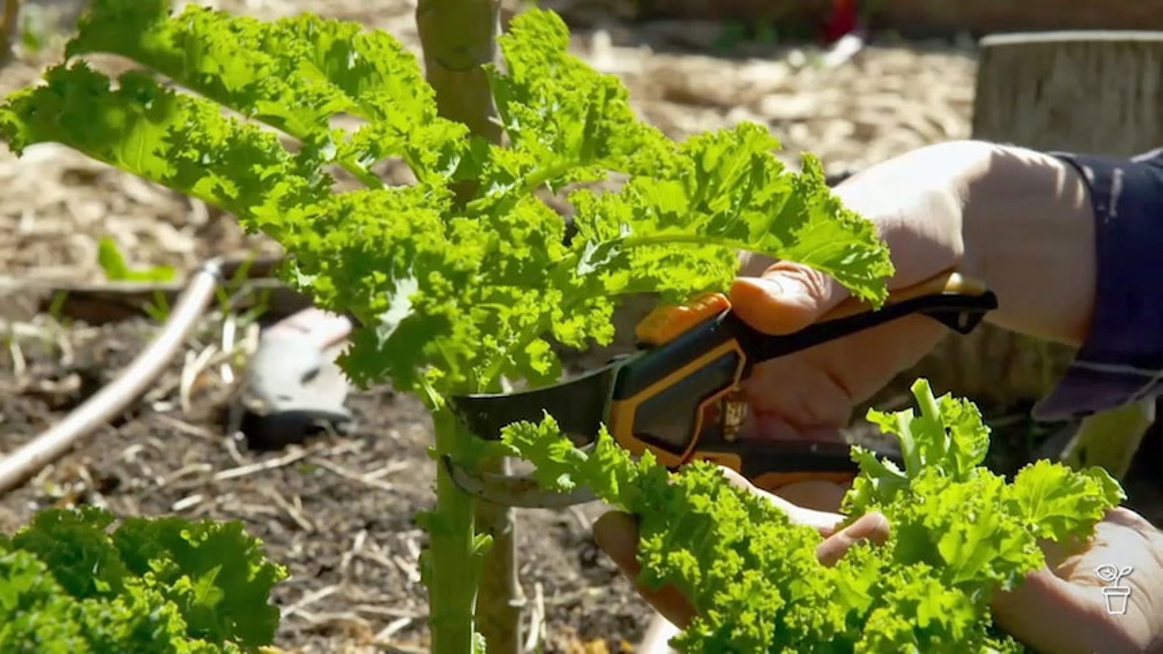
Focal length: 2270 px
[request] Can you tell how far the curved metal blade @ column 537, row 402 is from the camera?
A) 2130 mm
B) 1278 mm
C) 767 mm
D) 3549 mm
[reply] C) 767 mm
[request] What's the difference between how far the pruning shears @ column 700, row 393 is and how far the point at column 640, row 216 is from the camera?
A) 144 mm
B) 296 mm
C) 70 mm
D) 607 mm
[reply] A) 144 mm
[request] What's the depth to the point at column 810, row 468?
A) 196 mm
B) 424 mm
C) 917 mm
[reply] C) 917 mm
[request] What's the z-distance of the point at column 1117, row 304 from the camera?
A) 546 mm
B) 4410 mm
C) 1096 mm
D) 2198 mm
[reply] C) 1096 mm
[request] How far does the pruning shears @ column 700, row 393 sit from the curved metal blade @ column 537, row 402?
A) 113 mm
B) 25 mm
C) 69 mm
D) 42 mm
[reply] A) 113 mm
